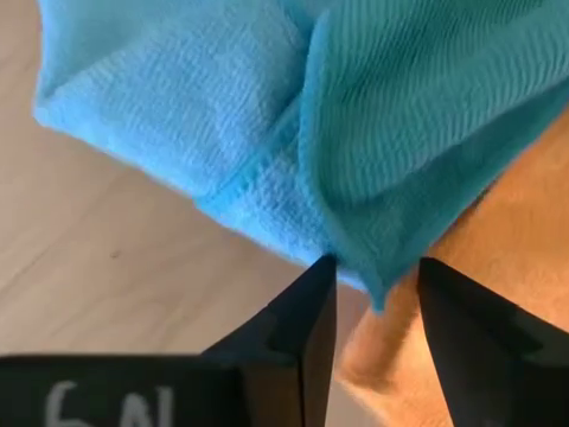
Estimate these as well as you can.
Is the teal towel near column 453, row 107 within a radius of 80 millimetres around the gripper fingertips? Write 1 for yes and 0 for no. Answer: 1
